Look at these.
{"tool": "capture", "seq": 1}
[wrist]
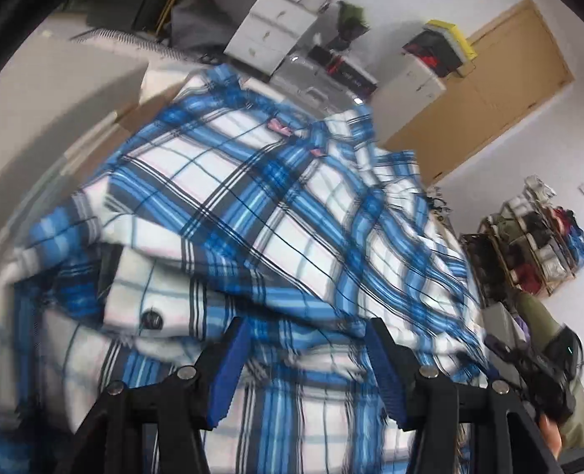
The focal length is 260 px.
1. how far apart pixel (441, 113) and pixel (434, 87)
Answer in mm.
641 mm
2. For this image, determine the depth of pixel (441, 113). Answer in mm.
1607 mm
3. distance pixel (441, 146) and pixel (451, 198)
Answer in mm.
473 mm
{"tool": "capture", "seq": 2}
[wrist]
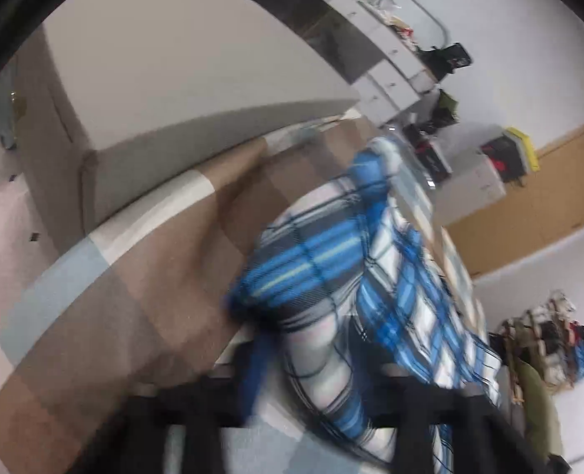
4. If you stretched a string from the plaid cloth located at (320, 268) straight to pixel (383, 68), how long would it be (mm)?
1614 mm
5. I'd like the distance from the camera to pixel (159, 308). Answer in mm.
100 mm
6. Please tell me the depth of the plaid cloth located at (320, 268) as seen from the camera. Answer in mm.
105 mm
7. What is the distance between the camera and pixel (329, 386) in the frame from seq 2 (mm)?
107 mm
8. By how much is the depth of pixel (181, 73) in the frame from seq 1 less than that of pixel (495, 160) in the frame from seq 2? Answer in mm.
1007 mm
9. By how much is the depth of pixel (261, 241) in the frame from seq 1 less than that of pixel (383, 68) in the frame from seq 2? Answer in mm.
1079 mm
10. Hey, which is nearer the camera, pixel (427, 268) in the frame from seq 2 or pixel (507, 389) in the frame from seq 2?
pixel (427, 268) in the frame from seq 2
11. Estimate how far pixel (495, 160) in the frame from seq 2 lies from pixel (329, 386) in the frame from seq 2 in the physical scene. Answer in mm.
1814 mm
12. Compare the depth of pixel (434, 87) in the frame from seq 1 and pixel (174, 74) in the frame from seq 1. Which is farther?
pixel (434, 87) in the frame from seq 1
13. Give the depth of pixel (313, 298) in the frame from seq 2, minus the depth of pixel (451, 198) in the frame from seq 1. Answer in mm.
-1815 mm
